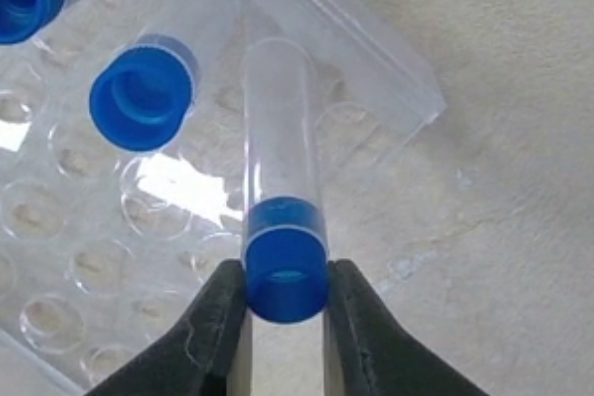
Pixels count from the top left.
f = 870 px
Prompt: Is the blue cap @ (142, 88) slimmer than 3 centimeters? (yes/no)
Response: Yes.

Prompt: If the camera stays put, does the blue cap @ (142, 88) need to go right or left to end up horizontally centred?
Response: Right.

